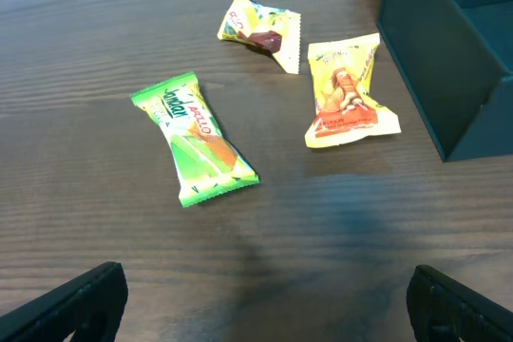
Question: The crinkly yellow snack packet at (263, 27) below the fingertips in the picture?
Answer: no

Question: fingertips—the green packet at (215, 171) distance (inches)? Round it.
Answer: 5

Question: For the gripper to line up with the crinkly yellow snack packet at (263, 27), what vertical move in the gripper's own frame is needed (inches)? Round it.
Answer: up by 3

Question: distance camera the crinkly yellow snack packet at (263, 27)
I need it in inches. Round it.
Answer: 11

